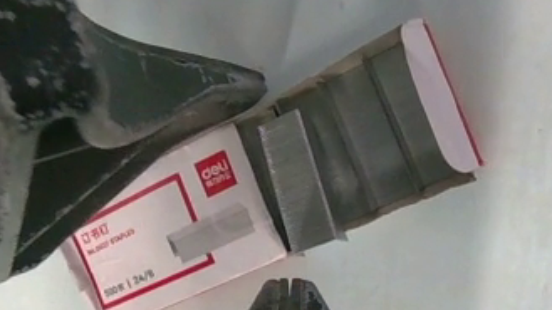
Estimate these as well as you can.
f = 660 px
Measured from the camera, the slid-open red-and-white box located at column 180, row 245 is 18.3 cm away.
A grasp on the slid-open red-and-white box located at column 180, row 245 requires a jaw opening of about 3.8 cm.
